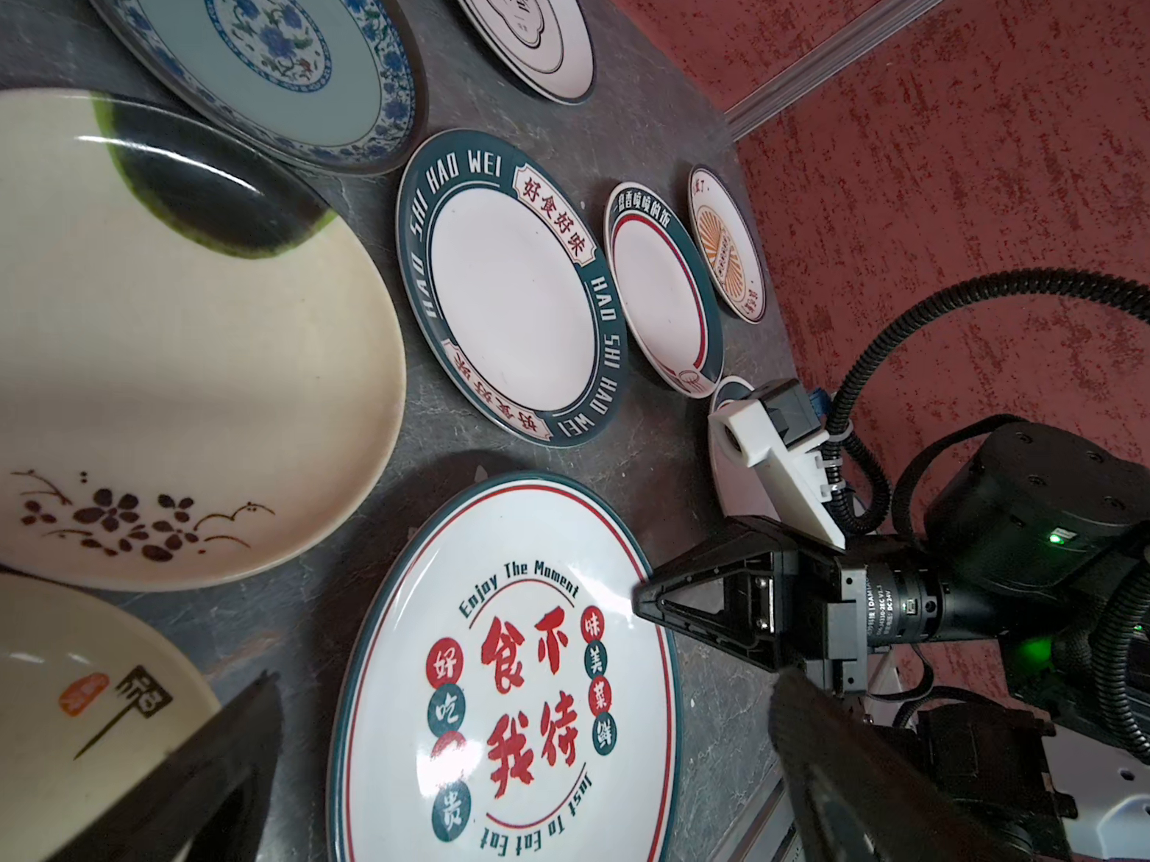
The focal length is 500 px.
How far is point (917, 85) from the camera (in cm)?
66.4
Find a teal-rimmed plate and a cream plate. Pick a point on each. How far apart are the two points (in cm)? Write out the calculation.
Teal-rimmed plate: at (510, 287), depth ≈ 29.9 cm
Cream plate: at (118, 354), depth ≈ 15.6 cm
Offset across the image ≈ 13.1 cm
Depth offset = 29.9 - 15.6 = 14.3 cm
Straight-line distance = √(offset across the image² + depth offset²) = √(13.1² + 14.3²) = 19.4 cm
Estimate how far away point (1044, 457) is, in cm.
22.5
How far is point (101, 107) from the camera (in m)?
0.157
